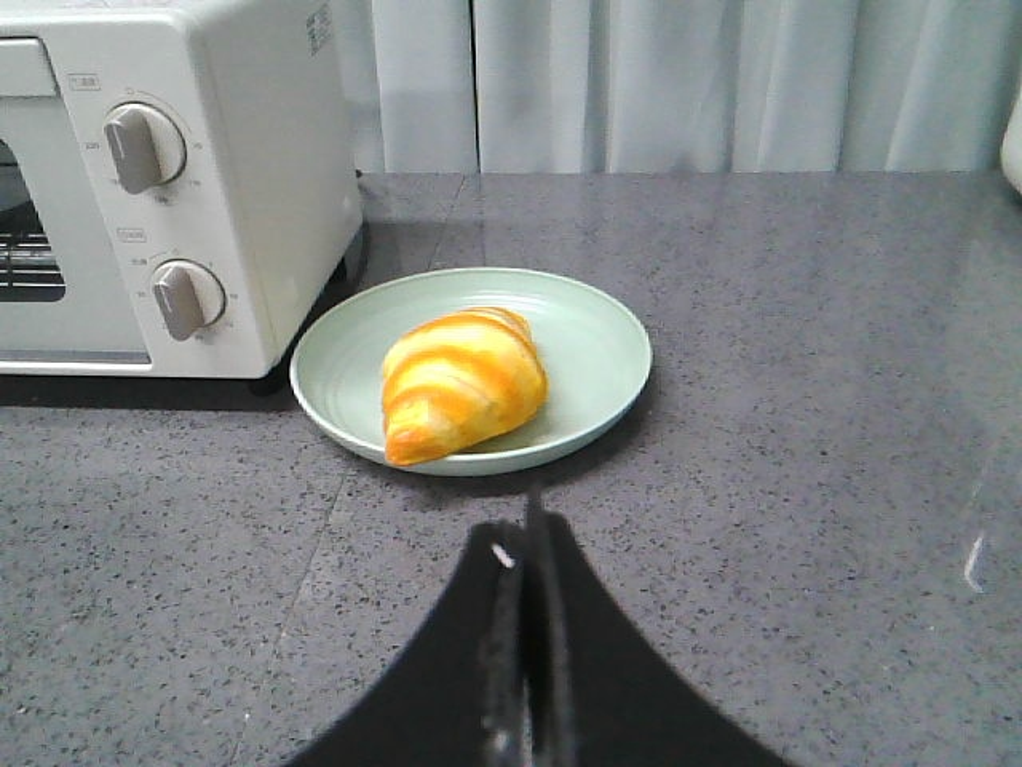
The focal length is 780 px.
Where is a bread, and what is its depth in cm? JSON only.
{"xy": [463, 382], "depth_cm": 35.7}
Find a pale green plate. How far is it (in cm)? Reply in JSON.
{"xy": [599, 342], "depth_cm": 46.1}
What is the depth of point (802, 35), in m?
0.659
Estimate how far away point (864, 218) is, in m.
0.631
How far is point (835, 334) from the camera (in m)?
0.485
